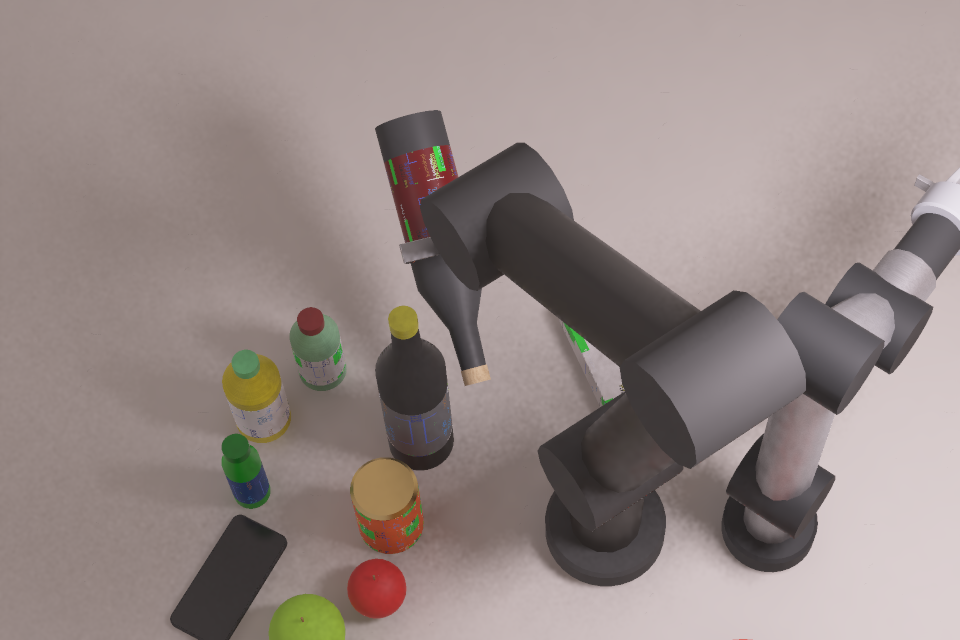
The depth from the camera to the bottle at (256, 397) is 6.5 feet.
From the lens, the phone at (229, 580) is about 6.6 feet away.
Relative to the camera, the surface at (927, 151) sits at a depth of 7.4 feet.
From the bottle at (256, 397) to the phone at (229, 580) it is 0.7 feet.
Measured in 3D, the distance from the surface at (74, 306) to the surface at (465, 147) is 1.7 feet.
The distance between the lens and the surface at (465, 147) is 7.5 feet.
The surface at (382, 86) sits 7.6 feet from the camera.
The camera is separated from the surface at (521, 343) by 7.0 feet.
